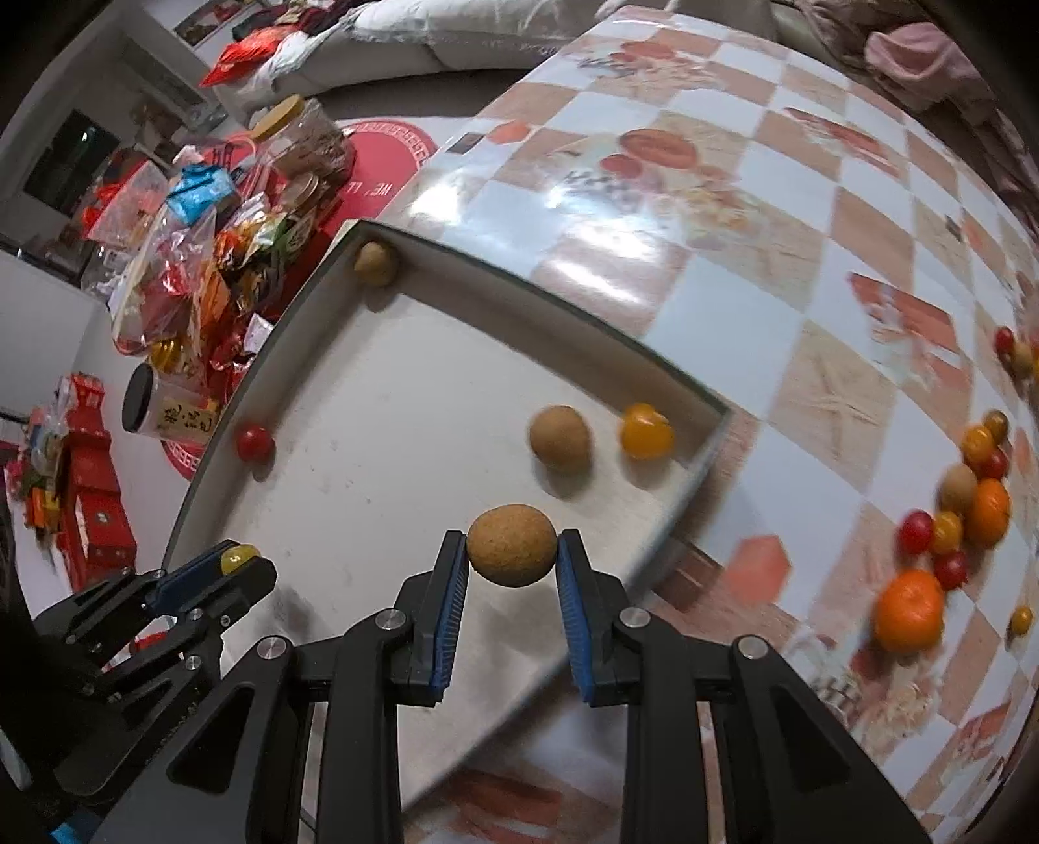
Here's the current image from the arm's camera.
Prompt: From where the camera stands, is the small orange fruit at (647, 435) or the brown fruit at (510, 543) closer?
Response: The brown fruit.

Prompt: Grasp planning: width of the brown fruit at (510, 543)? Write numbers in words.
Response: Twenty-six millimetres.

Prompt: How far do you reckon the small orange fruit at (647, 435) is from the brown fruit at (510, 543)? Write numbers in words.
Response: Sixty-nine millimetres.

